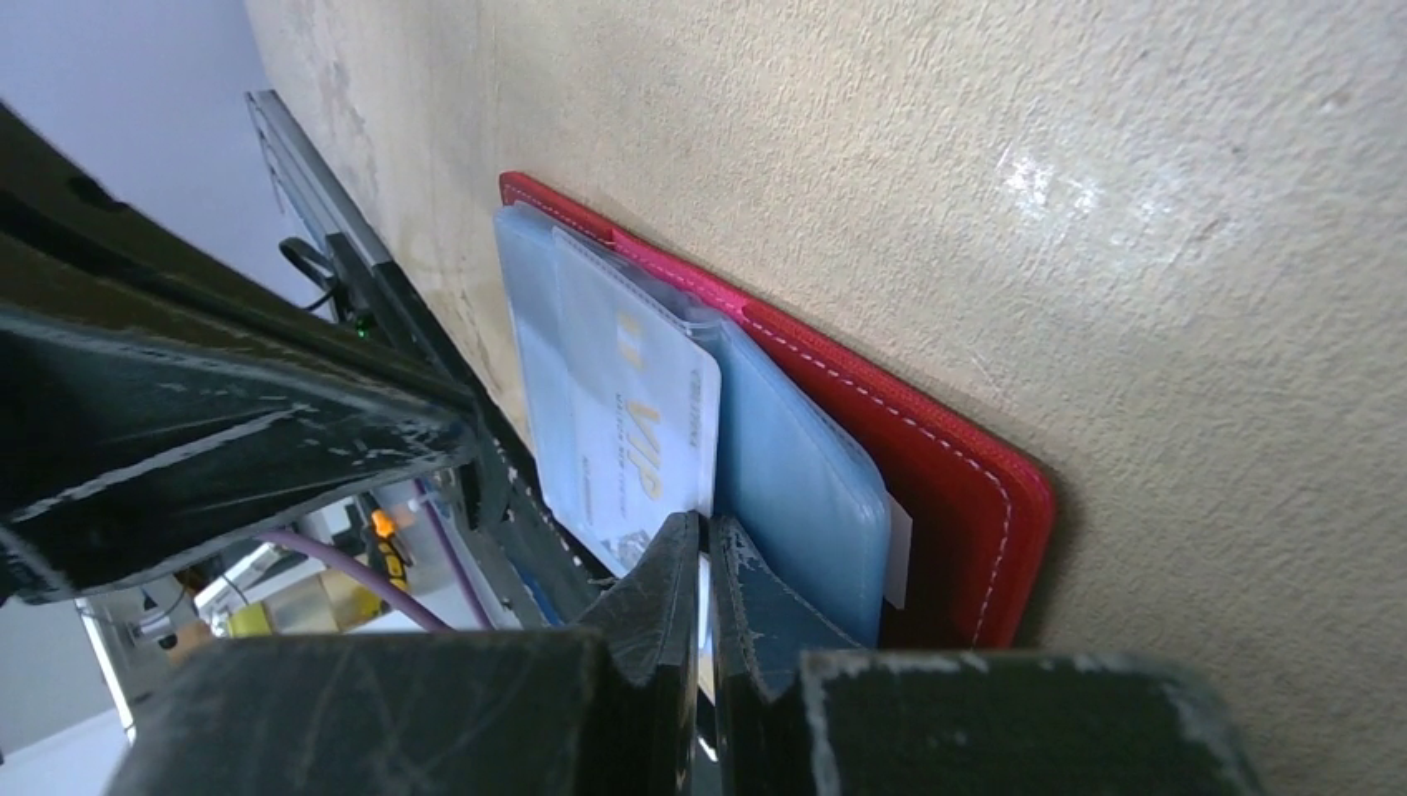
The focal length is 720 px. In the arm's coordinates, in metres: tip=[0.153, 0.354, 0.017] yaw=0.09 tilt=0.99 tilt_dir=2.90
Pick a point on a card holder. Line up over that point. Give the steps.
Card holder: pixel (969, 488)
Spot straight below the gripper: (735, 522)
Offset right in the picture ≈ 0.053 m
Offset up in the picture ≈ 0.043 m
Picture right, in the arm's axes = (cos(yaw), sin(yaw)) = (cos(0.09), sin(0.09)) = (0.996, 0.090)
Picture up, in the arm's axes = (-sin(yaw), cos(yaw)) = (-0.090, 0.996)
Move = offset right · picture right + offset up · picture up = 0.053 · (0.996, 0.090) + 0.043 · (-0.090, 0.996) = (0.049, 0.048) m
Target = tip + move = (0.153, 0.354) + (0.049, 0.048) = (0.202, 0.402) m
Distance to move = √(0.049² + 0.048²) = 0.069 m
Lined up before the move (within 0.02 m)? 0.069 ≥ 0.02, so no
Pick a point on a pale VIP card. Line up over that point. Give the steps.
Pale VIP card: pixel (642, 372)
Spot straight below the gripper: (735, 522)
Offset right in the picture ≈ -0.018 m
Offset up in the picture ≈ 0.031 m
Picture right, in the arm's axes = (cos(yaw), sin(yaw)) = (cos(0.09), sin(0.09)) = (0.996, 0.090)
Picture up, in the arm's axes = (-sin(yaw), cos(yaw)) = (-0.090, 0.996)
Move = offset right · picture right + offset up · picture up = -0.018 · (0.996, 0.090) + 0.031 · (-0.090, 0.996) = (-0.021, 0.029) m
Target = tip + move = (0.153, 0.354) + (-0.021, 0.029) = (0.132, 0.383) m
Distance to move = √((-0.021)² + 0.029²) = 0.036 m
Lined up before the move (within 0.02 m)? 0.036 ≥ 0.02, so no
